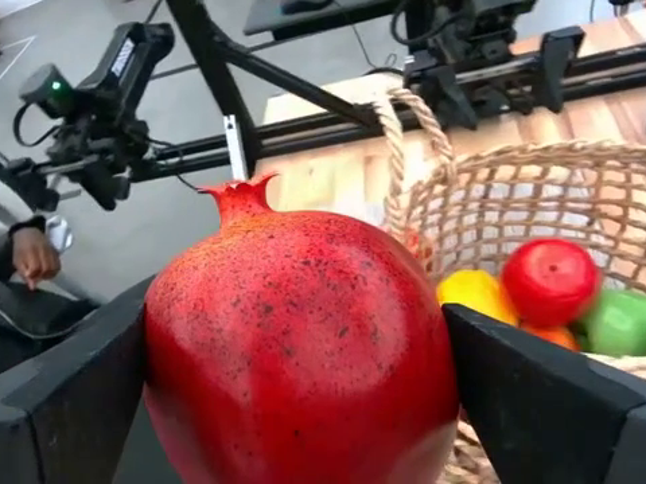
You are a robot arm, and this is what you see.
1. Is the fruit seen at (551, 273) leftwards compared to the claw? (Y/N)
N
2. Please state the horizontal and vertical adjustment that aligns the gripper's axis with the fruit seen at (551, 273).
right by 0.243 m, down by 0.101 m
